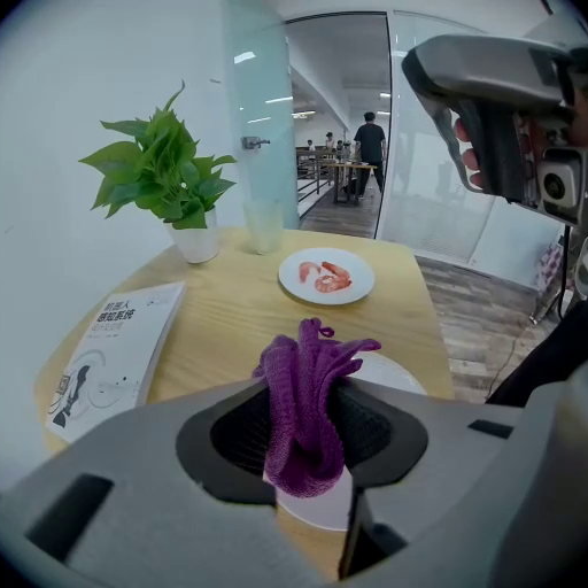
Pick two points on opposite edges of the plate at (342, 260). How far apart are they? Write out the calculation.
Real size ≈ 14.8 cm
Opposite edges: (279, 276), (373, 276)
Apparent size = 373 - 279 = 94 px
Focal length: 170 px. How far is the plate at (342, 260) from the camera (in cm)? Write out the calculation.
Depth = focal length * real size / apparent size = 170 * 14.8 / 94 = 26.8 cm
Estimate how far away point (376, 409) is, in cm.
6.2
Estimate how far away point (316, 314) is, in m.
0.218
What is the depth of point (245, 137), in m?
0.781
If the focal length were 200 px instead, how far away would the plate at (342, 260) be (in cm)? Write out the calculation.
Depth = focal length * real size / apparent size = 200 * 14.8 / 94 = 31.5 cm
